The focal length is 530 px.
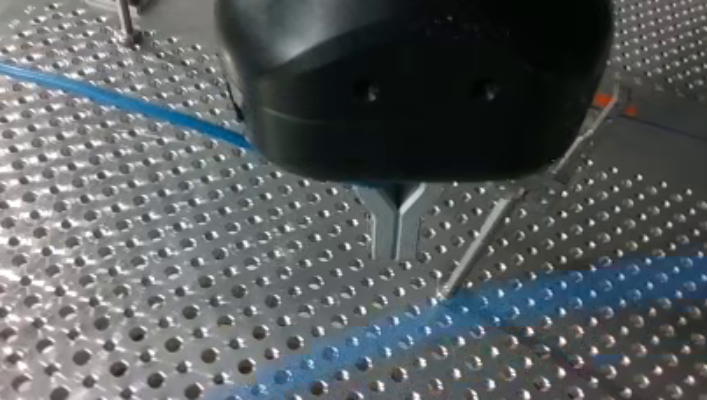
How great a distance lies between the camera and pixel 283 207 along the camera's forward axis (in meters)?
0.345

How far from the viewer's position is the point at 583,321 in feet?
1.076

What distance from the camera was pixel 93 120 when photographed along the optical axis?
36.5 cm

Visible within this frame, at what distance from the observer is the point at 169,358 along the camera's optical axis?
0.907 ft

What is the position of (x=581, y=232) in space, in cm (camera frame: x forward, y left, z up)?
(37.2, -15.9, -2.3)

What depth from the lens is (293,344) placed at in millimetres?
294

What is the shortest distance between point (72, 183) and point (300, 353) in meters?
0.179

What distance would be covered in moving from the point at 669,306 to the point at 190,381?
299 mm

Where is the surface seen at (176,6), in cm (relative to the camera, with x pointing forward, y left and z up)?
(45.3, 14.9, 16.3)

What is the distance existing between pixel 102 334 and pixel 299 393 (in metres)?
0.108

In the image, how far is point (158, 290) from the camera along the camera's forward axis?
0.298m

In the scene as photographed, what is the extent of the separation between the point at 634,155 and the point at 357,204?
236 mm

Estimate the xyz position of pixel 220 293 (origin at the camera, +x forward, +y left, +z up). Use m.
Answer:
(0.302, 0.076, -0.053)

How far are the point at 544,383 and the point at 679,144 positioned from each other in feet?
0.867

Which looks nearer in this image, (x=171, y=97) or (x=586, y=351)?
(x=586, y=351)

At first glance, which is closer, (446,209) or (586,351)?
(586,351)

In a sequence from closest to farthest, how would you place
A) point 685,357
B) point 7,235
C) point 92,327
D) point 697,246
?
point 92,327 < point 7,235 < point 685,357 < point 697,246

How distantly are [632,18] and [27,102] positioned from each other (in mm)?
556

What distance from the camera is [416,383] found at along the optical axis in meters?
0.288

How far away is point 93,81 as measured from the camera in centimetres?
38.7

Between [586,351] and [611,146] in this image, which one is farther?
[611,146]

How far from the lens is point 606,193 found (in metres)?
0.398

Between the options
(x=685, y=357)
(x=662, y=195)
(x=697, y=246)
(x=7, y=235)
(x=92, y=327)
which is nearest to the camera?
(x=92, y=327)
